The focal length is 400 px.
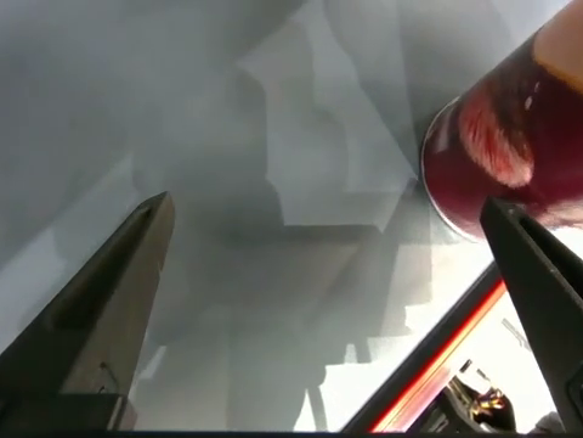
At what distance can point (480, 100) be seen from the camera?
0.13 metres

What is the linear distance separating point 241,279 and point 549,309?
0.11 m

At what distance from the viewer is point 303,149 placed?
0.560 ft

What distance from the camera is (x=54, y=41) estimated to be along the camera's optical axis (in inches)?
6.80

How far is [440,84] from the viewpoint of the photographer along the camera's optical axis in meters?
0.17

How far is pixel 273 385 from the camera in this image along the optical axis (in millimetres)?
156

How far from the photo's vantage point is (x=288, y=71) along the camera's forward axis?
175 millimetres

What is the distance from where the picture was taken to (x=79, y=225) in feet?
0.53

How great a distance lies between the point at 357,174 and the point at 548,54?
85 mm

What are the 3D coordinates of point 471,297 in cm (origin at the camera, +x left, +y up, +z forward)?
(-7.6, -3.3, 16.4)

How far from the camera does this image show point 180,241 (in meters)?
0.16

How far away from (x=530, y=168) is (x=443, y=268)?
67mm

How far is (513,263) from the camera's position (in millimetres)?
105

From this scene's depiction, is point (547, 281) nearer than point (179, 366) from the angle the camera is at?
Yes

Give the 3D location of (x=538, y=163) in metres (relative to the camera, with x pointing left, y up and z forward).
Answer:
(-0.067, 0.015, 0.105)

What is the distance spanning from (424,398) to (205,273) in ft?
0.33

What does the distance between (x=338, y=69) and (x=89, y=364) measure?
14.8 cm

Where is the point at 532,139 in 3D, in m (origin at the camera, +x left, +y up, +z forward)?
(-0.065, 0.021, 0.104)

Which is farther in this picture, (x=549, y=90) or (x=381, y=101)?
(x=381, y=101)

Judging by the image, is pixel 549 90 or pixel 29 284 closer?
pixel 549 90

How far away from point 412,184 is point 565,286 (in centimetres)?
9.2
